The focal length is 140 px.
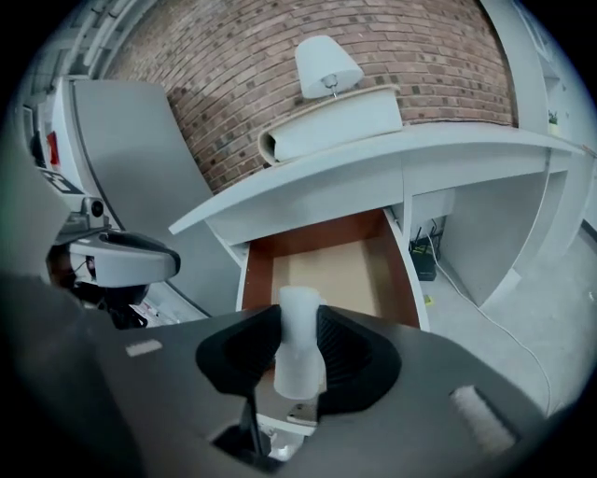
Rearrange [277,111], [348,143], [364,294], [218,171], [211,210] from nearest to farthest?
[348,143]
[211,210]
[364,294]
[277,111]
[218,171]

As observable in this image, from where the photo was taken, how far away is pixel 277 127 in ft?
0.422

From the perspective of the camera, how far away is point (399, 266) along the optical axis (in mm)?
195

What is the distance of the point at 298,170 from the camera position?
114 millimetres

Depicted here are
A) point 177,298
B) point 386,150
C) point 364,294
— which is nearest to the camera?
point 386,150

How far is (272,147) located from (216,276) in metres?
0.662

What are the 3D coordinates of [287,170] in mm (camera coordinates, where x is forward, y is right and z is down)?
(116, -12, -59)

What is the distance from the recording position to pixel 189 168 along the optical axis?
0.562m

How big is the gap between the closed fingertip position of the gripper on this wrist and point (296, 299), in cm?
0.7

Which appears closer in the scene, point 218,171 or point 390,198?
point 390,198

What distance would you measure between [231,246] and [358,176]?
0.828ft

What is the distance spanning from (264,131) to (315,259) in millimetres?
280

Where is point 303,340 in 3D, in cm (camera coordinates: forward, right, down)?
(9.1, 0.2, 7.7)

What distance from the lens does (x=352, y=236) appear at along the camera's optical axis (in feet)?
1.009

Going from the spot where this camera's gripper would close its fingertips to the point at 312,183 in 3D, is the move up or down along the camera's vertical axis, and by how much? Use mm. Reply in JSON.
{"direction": "up", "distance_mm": 121}

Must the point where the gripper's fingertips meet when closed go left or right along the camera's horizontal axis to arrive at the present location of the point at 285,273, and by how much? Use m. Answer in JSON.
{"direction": "left", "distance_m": 0.032}

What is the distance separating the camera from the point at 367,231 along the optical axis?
11.56 inches

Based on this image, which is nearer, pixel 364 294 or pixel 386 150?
pixel 386 150

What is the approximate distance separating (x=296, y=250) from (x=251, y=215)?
17.5 centimetres

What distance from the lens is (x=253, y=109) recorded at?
1.632 feet

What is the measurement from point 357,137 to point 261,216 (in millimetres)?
164

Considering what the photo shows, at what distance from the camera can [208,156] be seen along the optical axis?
0.636 meters

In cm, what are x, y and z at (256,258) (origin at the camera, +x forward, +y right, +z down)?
(31.8, -10.3, 4.8)

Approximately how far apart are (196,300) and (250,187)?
607mm

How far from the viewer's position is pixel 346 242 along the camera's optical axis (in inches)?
12.82

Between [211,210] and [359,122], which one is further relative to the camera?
[211,210]

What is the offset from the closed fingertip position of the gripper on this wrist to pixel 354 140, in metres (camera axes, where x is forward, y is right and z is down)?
(0.017, 0.062, -0.153)
